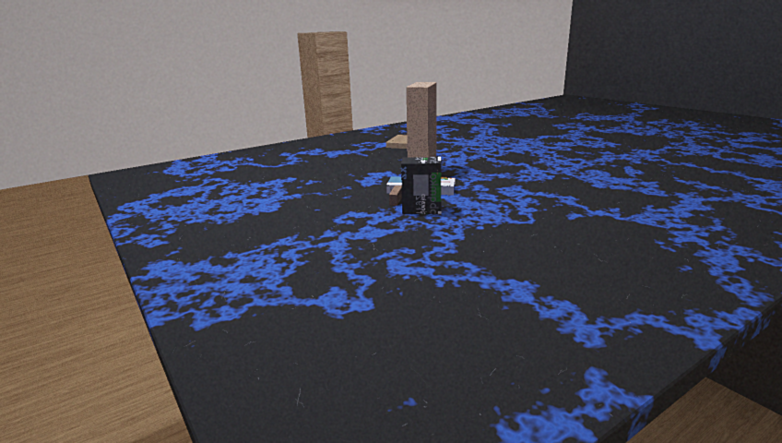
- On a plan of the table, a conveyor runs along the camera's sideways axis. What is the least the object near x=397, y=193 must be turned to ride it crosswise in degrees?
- 13 degrees
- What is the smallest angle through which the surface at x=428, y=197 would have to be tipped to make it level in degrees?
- 90 degrees
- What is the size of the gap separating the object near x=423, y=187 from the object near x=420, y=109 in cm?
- 15 centimeters
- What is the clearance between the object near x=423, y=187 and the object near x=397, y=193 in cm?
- 1 centimeter
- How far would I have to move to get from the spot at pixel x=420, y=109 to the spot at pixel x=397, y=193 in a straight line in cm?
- 19 centimeters
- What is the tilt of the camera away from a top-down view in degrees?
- 68 degrees
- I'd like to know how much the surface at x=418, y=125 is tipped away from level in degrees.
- 90 degrees
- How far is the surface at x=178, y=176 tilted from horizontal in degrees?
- 0 degrees
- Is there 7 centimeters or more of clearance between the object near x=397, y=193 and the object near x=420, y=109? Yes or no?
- yes
